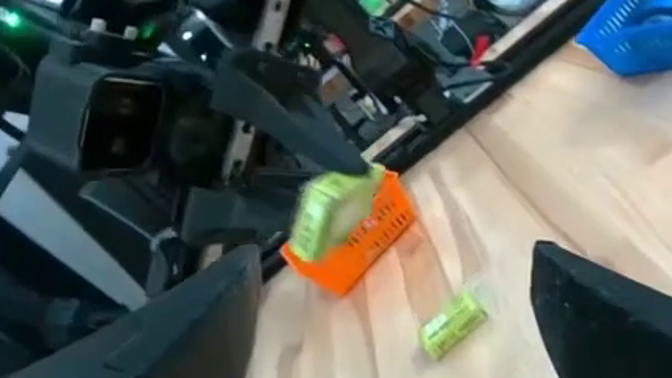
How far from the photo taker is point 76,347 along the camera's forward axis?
6.6cm

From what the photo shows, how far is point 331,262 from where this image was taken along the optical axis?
0.551 meters

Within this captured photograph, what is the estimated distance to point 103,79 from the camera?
21.0 cm

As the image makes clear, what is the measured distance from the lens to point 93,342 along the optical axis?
0.067m

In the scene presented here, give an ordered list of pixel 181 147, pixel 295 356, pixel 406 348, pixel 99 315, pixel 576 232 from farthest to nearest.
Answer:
pixel 99 315
pixel 295 356
pixel 406 348
pixel 576 232
pixel 181 147

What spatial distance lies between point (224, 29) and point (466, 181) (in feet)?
1.264

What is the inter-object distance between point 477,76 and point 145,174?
533 mm

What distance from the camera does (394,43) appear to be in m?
0.626

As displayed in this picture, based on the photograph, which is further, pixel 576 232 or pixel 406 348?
pixel 406 348

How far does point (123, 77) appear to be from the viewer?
0.215 meters

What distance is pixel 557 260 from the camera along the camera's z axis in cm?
9.3

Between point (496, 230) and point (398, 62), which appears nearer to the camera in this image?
point (496, 230)

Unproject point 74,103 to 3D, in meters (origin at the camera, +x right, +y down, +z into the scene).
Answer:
(-0.106, -0.035, 0.212)

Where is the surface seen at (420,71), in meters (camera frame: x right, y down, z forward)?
(0.110, -0.151, 0.655)

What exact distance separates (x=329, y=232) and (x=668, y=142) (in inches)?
12.85

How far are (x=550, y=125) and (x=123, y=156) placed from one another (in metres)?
0.429

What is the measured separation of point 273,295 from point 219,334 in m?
0.639

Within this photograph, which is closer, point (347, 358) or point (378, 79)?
point (347, 358)

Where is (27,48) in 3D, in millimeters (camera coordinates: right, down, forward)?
(-145, -67, 245)

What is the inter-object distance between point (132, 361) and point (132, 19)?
0.220m

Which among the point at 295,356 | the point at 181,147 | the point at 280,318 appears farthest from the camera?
the point at 280,318

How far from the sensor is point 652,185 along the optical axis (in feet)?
1.176

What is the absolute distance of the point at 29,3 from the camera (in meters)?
0.233
